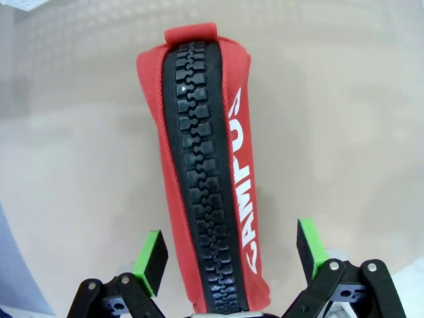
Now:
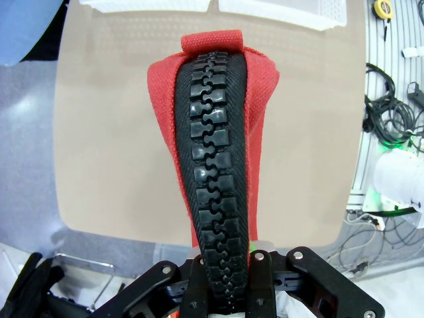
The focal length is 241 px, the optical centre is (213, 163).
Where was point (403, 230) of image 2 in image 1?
out of view
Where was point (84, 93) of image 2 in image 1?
[27, 153]
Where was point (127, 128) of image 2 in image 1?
[115, 196]
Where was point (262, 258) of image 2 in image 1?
on the gripper
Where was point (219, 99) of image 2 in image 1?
moved
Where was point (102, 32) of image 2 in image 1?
[30, 42]
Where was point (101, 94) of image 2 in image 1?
[53, 148]
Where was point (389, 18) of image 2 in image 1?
out of view
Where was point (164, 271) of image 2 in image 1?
on the gripper
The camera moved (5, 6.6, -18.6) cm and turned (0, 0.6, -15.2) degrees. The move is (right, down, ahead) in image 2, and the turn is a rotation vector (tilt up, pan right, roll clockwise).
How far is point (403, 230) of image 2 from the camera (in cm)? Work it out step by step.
In image 1: out of view, so can't triangulate
Depth by eye ≈ 151.6 cm
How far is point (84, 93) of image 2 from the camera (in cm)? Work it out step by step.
In image 1: (27, 153)
Lens distortion: too large to triangulate
Depth by eye ≈ 37.7 cm
